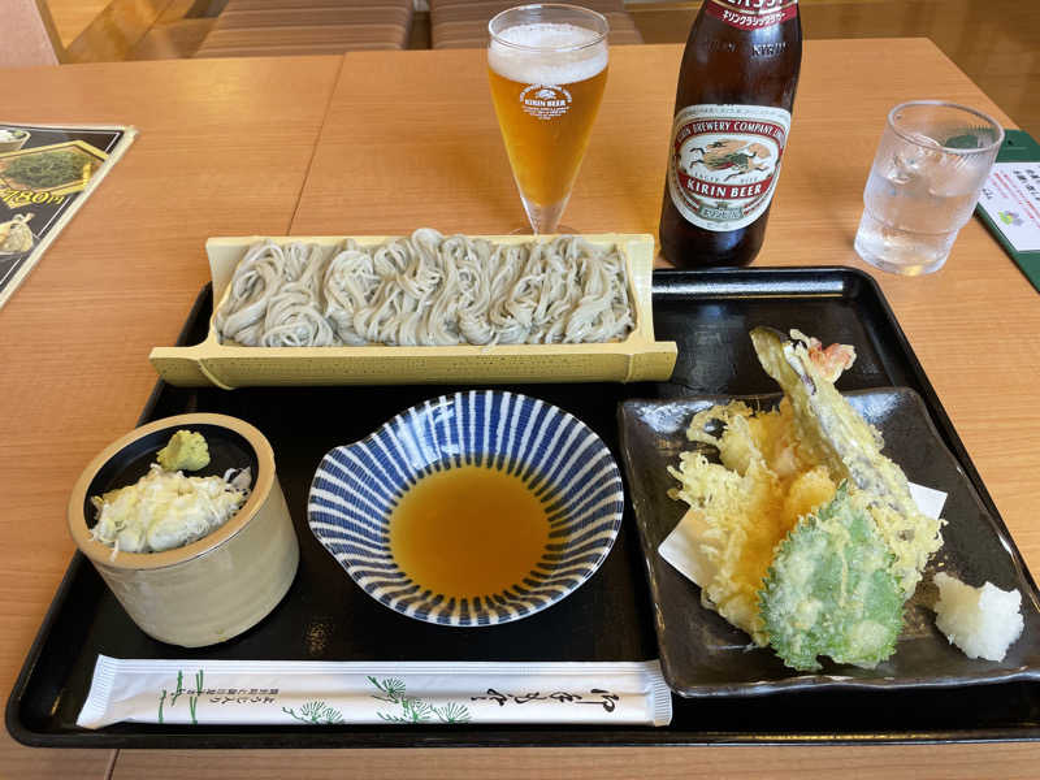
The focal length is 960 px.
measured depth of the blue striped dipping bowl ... 0.471m
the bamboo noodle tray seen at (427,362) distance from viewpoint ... 0.481m
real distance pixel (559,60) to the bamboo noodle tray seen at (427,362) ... 0.179m
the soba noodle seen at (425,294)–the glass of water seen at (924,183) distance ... 0.301m
